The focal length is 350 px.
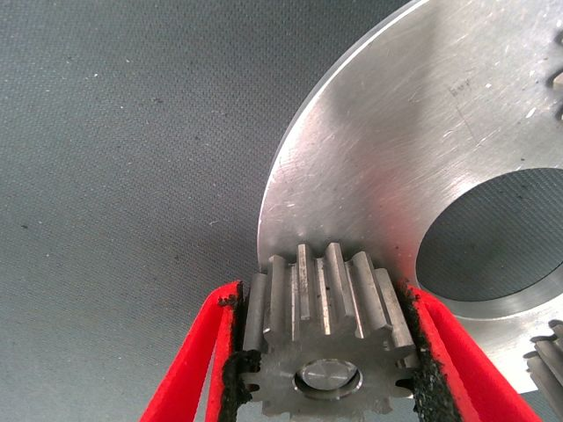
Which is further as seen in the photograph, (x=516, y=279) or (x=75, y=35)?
(x=516, y=279)

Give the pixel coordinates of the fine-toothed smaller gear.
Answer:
[325,308]

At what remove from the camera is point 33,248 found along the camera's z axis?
10.2 cm

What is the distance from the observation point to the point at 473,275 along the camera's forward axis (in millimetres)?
107

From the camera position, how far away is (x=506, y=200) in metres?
0.093

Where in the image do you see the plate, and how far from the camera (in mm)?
(396,158), 81 mm

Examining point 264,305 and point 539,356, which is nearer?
point 264,305

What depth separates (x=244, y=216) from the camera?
96 millimetres

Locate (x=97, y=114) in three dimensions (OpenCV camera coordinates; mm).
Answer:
(-46, -24, 82)

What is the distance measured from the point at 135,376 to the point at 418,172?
0.128 metres

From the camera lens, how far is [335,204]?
0.087m

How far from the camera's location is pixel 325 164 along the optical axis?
0.082 m

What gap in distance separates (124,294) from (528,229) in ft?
0.411

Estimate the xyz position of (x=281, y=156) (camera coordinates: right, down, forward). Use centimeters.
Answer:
(-0.1, -1.4, 8.1)

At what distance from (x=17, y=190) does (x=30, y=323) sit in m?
0.054

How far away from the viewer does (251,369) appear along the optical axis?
78 mm

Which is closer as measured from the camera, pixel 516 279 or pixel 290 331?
pixel 290 331

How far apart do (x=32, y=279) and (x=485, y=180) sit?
136 mm

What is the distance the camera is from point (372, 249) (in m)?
0.094
